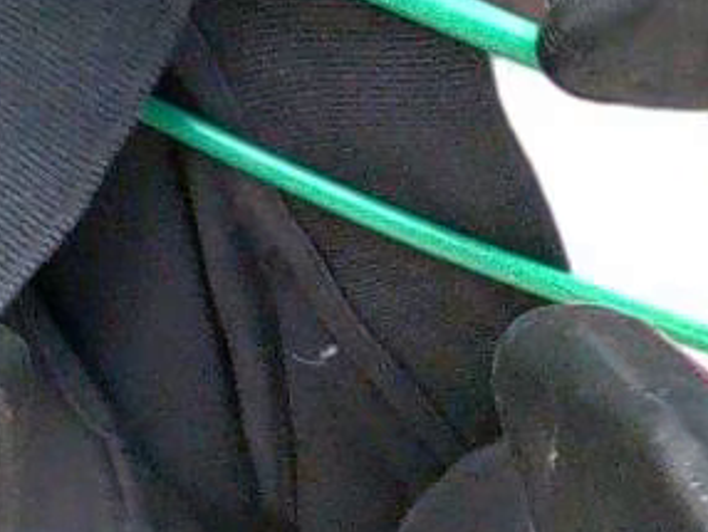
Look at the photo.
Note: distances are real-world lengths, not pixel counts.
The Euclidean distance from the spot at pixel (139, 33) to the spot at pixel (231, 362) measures 7.6 centimetres.
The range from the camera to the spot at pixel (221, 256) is 16.5 centimetres.
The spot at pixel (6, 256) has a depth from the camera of 12.9 centimetres.
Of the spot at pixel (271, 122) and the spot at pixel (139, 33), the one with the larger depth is the spot at pixel (271, 122).
